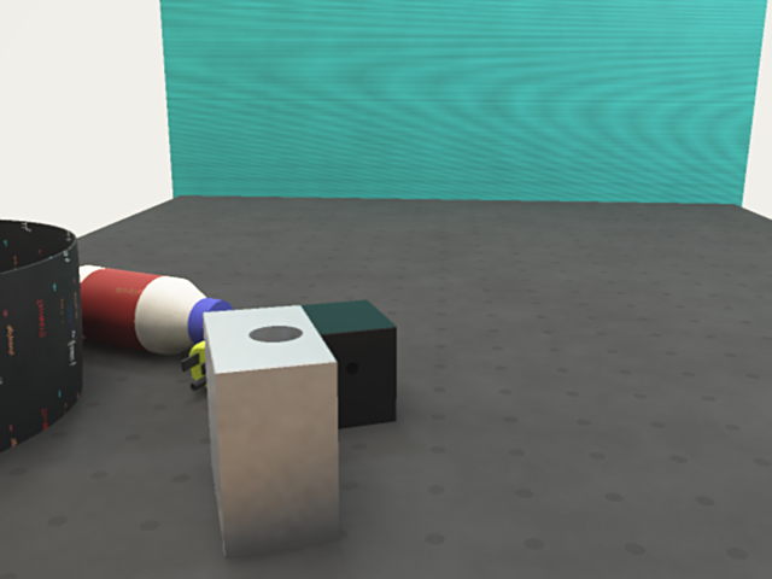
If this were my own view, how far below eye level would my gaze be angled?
15 deg
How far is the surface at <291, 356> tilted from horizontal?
0 deg
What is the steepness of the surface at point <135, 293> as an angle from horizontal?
44 deg
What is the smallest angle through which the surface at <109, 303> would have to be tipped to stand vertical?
25 deg
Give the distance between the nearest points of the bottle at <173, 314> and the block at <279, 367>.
12.6 centimeters
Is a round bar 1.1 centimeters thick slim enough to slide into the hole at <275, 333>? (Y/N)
Y
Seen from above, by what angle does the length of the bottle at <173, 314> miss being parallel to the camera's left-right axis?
26 deg
